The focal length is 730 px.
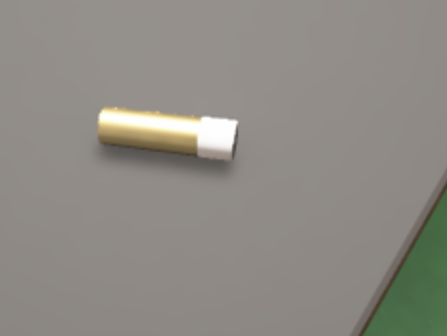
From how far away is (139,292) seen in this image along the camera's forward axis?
0.248 metres

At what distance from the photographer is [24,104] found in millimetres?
289

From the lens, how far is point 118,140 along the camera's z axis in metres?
0.269

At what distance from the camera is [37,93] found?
292mm

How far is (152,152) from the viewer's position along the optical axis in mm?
276
